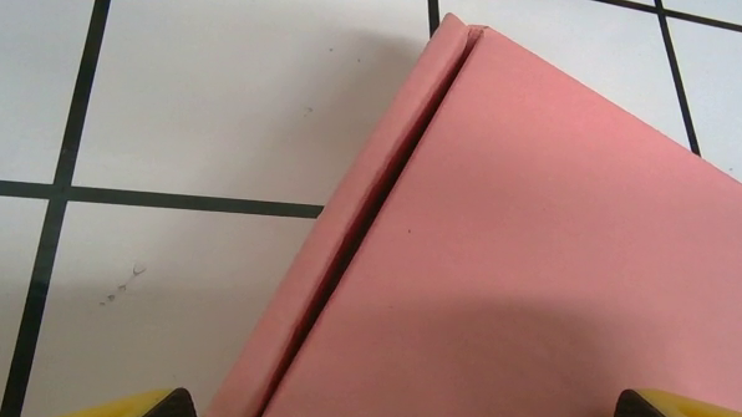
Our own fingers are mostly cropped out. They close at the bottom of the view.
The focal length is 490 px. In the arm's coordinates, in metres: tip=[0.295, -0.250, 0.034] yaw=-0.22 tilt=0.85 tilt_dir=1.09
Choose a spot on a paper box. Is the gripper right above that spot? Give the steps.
Paper box: at (535, 281)
Where the gripper would land: (403, 413)
Error right in the image ≈ 0.026 m
Error up in the image ≈ 0.025 m
Image right, in the arm's axes = (cos(yaw), sin(yaw)) = (cos(-0.22), sin(-0.22)) = (0.976, -0.218)
Image up, in the arm's axes = (-sin(yaw), cos(yaw)) = (0.218, 0.976)
Move = error right * image right + error up * image up = 0.026 * (0.976, -0.218) + 0.025 * (0.218, 0.976) = (0.031, 0.019) m
New position = tip + move = (0.295, -0.250) + (0.031, 0.019) = (0.326, -0.231) m
Distance to move = sqrt(0.031^2 + 0.019^2) = 0.036 m
Lined up (within 0.02 m)? 0.036 >= 0.02, so no
